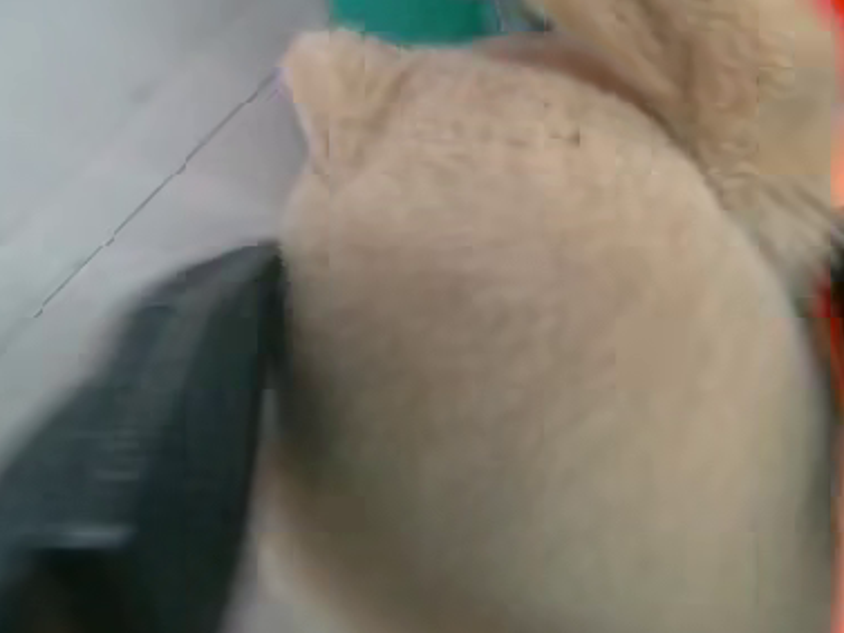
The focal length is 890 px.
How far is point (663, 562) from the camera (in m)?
0.075
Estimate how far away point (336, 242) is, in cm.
9.0
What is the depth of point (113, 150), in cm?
24.1
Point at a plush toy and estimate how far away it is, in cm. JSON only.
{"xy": [558, 439], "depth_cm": 7.6}
